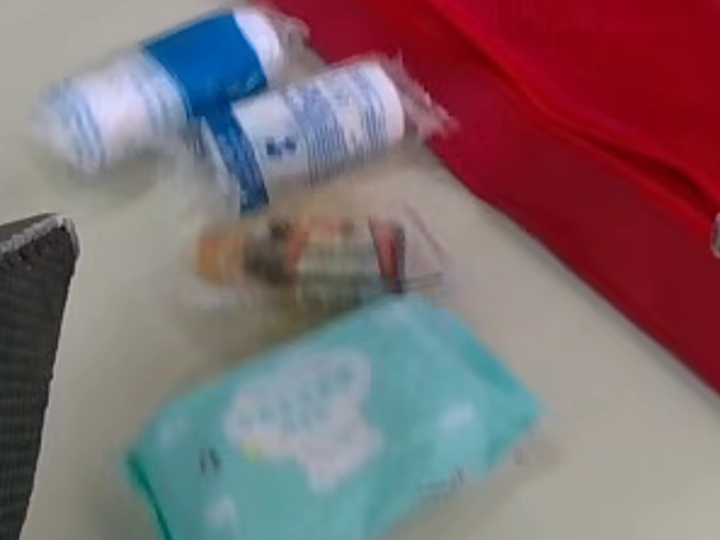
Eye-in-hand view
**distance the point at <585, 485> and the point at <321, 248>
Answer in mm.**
94

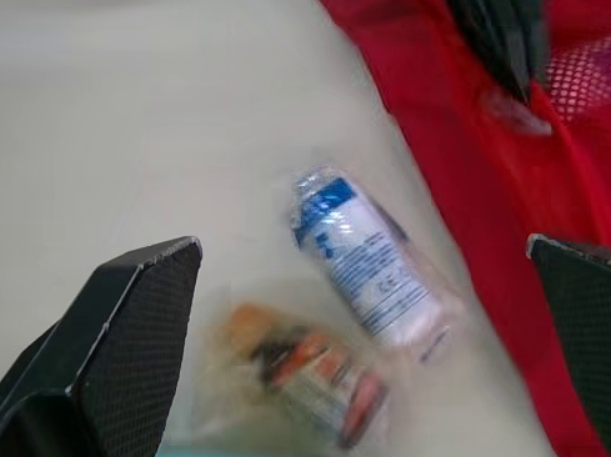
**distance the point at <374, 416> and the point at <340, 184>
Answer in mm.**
80

